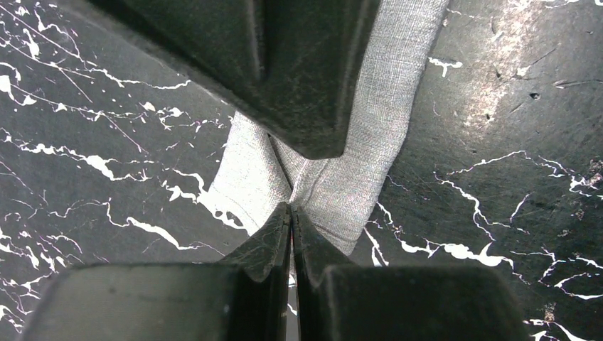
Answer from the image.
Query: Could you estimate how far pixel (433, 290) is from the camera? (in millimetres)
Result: 32 millimetres or so.
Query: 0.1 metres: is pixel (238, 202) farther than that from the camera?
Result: yes
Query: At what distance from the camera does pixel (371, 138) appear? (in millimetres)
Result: It's roughly 163 millimetres from the lens.
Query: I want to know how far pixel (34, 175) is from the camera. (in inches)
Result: About 10.2 inches.
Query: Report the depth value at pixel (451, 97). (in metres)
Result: That's 0.155 metres.
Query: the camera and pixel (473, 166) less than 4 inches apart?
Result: no
